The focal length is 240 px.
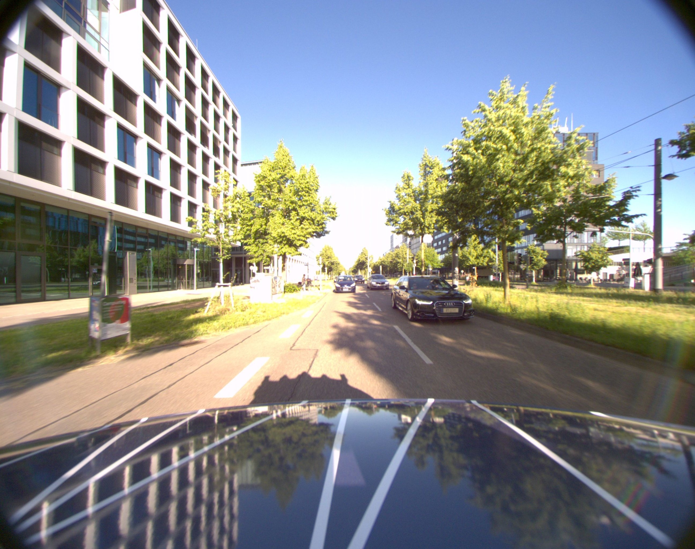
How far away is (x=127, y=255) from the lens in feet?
67.7

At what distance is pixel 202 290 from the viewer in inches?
1078

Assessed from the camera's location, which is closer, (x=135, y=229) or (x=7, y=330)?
(x=7, y=330)

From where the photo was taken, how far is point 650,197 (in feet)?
44.1

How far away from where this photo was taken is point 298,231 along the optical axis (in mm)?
16383

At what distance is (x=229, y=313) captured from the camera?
368 inches

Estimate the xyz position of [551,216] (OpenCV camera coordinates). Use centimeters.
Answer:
(1639, -488, 1974)

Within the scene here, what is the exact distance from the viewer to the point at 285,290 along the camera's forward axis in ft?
61.4

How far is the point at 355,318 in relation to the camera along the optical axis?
928 cm

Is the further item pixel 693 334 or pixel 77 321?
pixel 77 321

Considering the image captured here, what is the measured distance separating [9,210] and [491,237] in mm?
25760

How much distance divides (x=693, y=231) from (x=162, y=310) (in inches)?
1566

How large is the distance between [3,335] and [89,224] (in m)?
14.9

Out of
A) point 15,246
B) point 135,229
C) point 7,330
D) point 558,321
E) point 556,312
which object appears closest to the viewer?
point 558,321

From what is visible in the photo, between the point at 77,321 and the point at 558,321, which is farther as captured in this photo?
the point at 77,321

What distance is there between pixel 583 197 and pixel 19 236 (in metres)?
37.7

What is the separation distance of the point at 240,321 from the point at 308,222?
442 inches

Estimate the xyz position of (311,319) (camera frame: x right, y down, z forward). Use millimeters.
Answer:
(-1409, 1605, 9228)

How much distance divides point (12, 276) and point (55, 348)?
49.2ft

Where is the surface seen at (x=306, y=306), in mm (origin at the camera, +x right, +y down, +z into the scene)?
(-2098, 1438, 12093)

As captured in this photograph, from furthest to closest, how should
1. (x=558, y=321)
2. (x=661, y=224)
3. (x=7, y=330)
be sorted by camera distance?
(x=661, y=224)
(x=7, y=330)
(x=558, y=321)

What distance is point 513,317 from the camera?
6906mm

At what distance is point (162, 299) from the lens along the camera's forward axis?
18606mm
